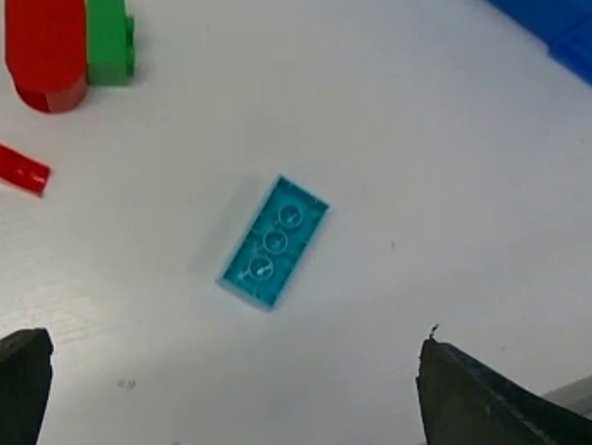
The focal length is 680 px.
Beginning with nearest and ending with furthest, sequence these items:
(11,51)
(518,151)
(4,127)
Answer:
(11,51) → (4,127) → (518,151)

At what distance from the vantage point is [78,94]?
1.140 ft

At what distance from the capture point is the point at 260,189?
1.231ft

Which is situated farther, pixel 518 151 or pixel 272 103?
pixel 518 151

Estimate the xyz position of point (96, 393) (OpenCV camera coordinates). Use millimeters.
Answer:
(-101, 87, 333)

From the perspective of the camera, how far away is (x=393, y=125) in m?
0.403

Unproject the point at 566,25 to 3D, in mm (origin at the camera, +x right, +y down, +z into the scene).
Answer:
(158, -114, 414)

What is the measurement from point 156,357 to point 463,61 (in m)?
0.252

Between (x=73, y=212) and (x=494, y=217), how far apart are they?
24.0cm

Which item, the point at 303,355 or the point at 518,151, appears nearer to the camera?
the point at 303,355

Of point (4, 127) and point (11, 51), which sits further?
point (4, 127)

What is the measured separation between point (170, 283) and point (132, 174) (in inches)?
2.41

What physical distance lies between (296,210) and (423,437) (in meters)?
0.145

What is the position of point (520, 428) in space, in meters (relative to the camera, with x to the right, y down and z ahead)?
(0.030, 0.028, 0.092)

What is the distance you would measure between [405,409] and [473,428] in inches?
10.86

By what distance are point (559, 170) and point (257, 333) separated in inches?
8.41

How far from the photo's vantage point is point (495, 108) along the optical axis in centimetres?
42.3

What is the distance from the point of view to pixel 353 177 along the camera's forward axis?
1.282 feet

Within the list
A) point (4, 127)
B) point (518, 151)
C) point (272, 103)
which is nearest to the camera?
point (4, 127)

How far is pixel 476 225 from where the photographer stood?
1.330ft

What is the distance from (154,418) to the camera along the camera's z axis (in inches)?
13.32

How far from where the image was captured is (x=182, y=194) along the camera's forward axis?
0.364m

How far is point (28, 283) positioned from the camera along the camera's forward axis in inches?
13.18
